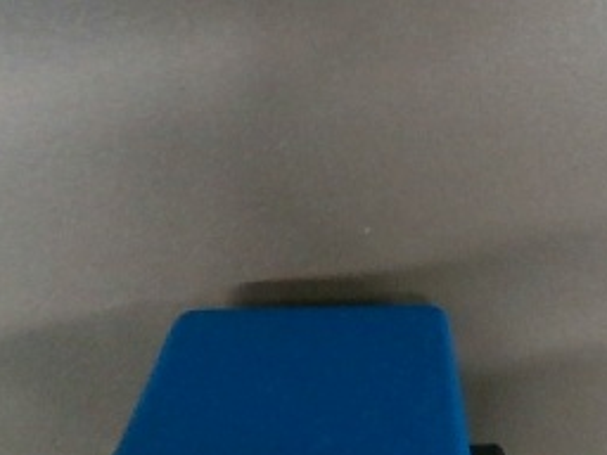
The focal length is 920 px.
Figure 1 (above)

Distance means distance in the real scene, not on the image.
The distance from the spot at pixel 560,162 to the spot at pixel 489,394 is 5 cm.
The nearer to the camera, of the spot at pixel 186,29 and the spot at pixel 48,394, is the spot at pixel 186,29.
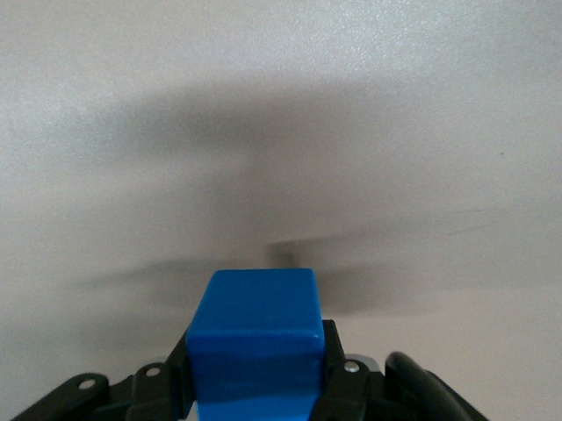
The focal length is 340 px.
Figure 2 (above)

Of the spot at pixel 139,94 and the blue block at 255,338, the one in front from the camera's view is the blue block at 255,338.
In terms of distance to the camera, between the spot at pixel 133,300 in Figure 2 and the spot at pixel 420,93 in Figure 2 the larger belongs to the spot at pixel 133,300 in Figure 2.
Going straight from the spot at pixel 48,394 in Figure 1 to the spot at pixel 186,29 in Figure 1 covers 8 cm.
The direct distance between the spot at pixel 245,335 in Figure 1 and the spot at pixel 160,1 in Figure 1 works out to 6 cm.
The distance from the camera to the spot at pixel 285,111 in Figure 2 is 16 cm.
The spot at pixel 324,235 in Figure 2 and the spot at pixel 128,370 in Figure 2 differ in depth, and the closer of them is the spot at pixel 324,235 in Figure 2.
